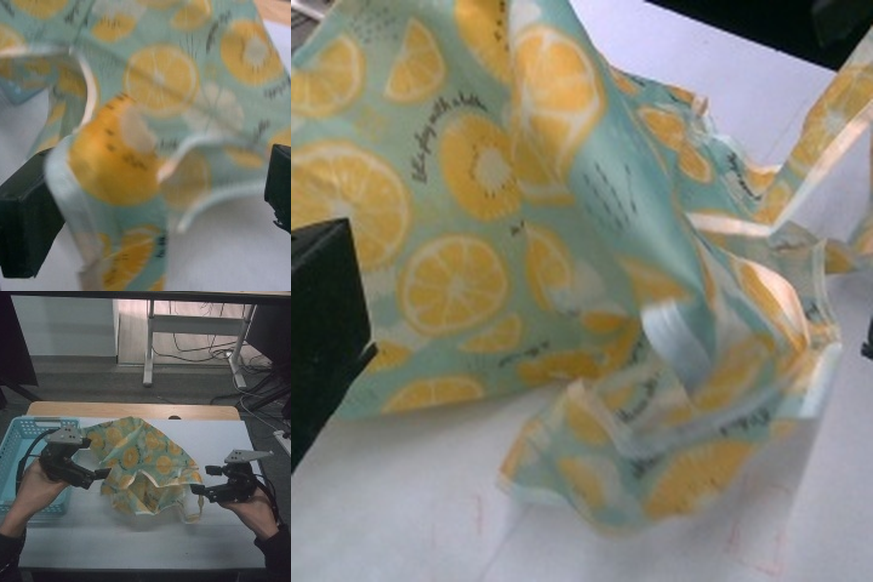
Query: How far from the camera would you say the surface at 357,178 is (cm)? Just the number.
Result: 21.9
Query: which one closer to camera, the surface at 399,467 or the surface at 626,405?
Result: surface at 626,405
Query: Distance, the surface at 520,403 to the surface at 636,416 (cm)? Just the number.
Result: 8.7
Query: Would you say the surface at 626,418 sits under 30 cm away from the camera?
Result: Yes.
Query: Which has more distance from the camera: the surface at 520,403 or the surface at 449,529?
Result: surface at 520,403
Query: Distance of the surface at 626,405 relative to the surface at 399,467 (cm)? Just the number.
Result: 12.8
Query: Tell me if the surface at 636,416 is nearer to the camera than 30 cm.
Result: Yes.
